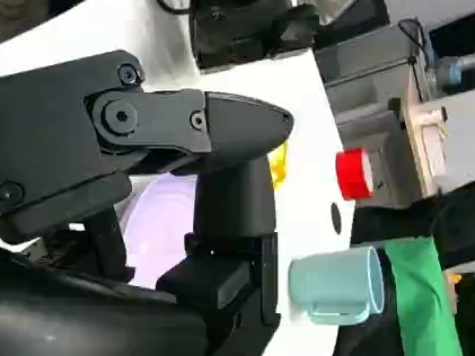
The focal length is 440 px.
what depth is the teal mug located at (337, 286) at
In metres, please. Roughly 0.488 metres.
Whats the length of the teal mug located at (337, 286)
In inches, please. Roughly 4.6 inches.
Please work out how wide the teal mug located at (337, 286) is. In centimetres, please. Roughly 8.1 centimetres.
